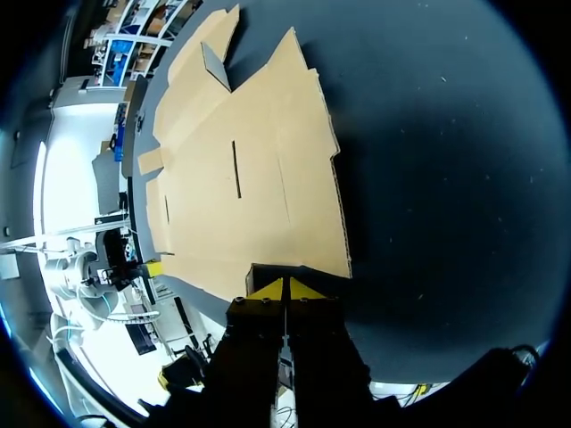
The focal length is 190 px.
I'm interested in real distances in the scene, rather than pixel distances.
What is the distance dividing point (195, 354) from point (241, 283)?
8.937 ft

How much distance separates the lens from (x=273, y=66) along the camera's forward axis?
0.094 metres

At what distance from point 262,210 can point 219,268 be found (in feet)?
0.273

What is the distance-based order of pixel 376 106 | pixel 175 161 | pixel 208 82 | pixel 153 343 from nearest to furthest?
pixel 376 106 < pixel 208 82 < pixel 175 161 < pixel 153 343

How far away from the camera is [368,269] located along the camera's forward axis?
0.082 metres

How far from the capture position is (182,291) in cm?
26.4

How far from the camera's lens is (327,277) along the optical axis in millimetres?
97

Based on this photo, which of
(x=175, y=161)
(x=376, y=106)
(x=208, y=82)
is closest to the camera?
(x=376, y=106)

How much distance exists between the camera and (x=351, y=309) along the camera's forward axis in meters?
0.089

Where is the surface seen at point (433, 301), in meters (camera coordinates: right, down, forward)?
(0.069, 0.041, 0.061)

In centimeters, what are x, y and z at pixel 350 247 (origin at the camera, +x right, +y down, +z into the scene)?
(3.1, 1.6, 8.7)

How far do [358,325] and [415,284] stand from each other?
4.0cm

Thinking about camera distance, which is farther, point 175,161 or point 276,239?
point 175,161

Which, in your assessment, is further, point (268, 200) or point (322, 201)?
point (268, 200)

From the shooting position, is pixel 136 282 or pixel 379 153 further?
pixel 136 282

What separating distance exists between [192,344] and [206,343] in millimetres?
1123

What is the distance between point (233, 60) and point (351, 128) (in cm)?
14.2

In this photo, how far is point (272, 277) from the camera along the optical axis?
121 millimetres

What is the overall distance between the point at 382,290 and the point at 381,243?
2.4cm

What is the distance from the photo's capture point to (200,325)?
94.57 inches

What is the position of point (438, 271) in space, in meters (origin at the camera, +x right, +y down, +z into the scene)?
(0.067, 0.025, 0.061)

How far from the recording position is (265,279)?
0.413 feet

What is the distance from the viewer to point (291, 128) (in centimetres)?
9.1
